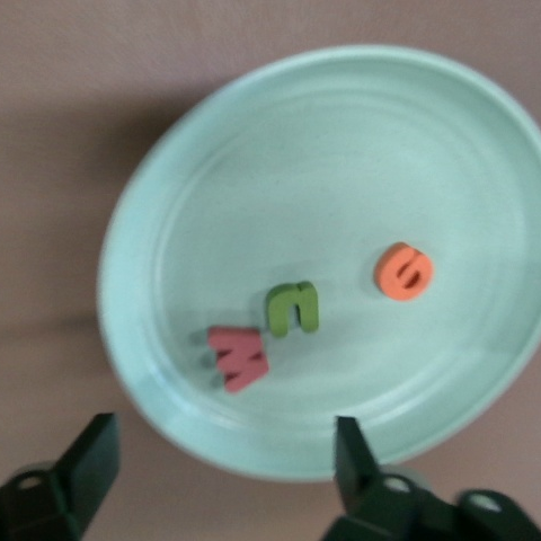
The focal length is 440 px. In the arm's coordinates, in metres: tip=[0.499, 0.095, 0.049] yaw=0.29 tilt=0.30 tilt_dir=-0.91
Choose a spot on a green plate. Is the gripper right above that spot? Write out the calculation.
Green plate: pixel (526, 147)
Spot straight below the gripper: (223, 362)
Gap right in the image ≈ 0.122 m
Gap up in the image ≈ 0.097 m
Image right, in the arm's axes = (cos(yaw), sin(yaw)) = (cos(0.29), sin(0.29)) = (0.958, 0.286)
Image up, in the arm's axes = (-sin(yaw), cos(yaw)) = (-0.286, 0.958)
Move = gap right × image right + gap up × image up = 0.122 × (0.958, 0.286) + 0.097 × (-0.286, 0.958) = (0.089, 0.128) m
Goal = tip + move = (0.499, 0.095) + (0.089, 0.128) = (0.588, 0.223) m
Length of the move = √(0.089² + 0.128²) = 0.156 m
Lined up (within 0.02 m)? 0.156 ≥ 0.02, so no
